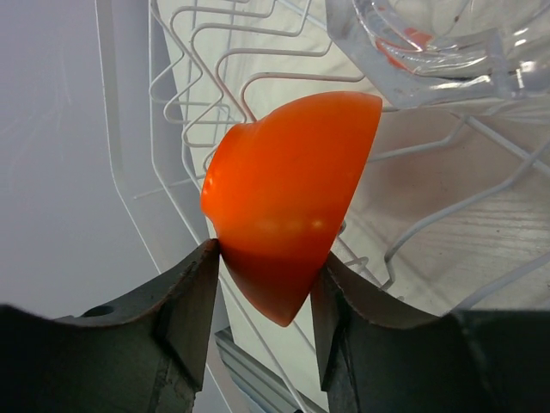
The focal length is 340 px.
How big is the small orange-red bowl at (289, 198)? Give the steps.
Physical size ≈ 8.6 cm
Edges: (238, 286), (316, 95)
Size in pixels = √((316 - 238)² + (286 - 95)²) = 206 px
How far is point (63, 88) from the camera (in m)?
0.389
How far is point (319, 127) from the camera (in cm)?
12.2
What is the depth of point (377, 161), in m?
0.214
